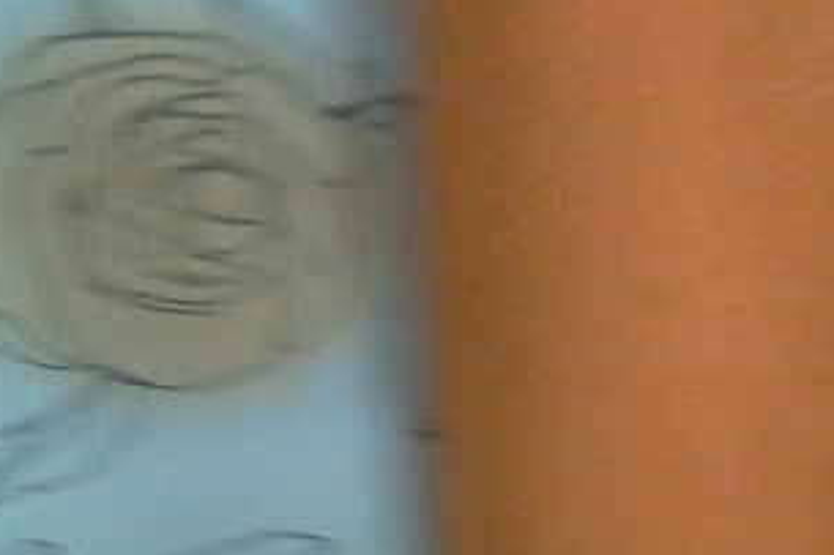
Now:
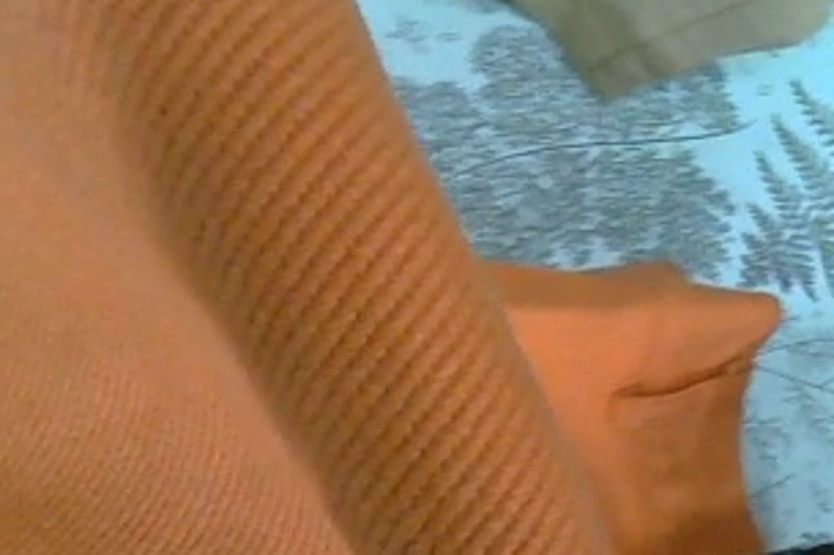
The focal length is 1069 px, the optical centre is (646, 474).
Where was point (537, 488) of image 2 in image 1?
moved
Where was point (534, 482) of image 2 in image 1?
moved
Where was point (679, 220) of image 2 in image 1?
out of view
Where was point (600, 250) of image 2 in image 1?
out of view
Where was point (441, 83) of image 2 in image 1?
out of view
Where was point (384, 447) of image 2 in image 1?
moved
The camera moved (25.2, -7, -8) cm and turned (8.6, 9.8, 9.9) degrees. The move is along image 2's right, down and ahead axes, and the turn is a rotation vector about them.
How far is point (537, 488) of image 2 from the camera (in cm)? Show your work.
In image 1: it moved, so can't triangulate
Depth ≈ 6.5 cm
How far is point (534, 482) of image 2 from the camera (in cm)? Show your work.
In image 1: it moved, so can't triangulate
Depth ≈ 6.4 cm
